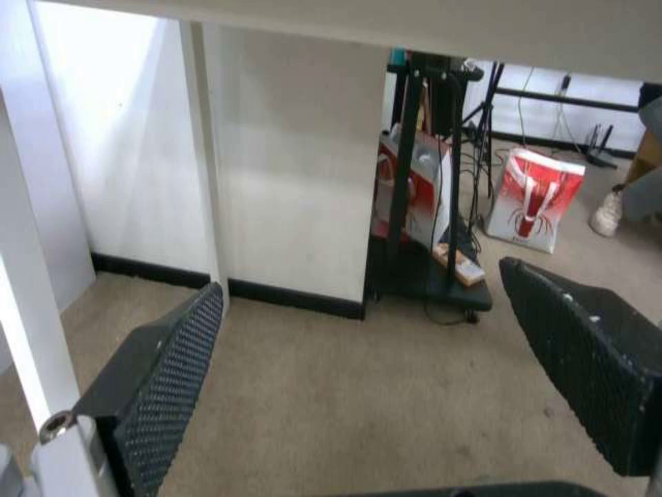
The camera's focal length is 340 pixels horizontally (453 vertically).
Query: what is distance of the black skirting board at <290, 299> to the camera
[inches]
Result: 41.7 in
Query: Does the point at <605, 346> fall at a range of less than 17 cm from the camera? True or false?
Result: true
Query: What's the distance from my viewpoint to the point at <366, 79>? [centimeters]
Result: 79.7 cm
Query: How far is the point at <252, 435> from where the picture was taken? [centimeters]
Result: 75.5 cm
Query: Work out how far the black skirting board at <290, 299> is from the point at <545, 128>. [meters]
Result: 2.577 m
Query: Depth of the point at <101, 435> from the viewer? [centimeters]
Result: 6.9 cm
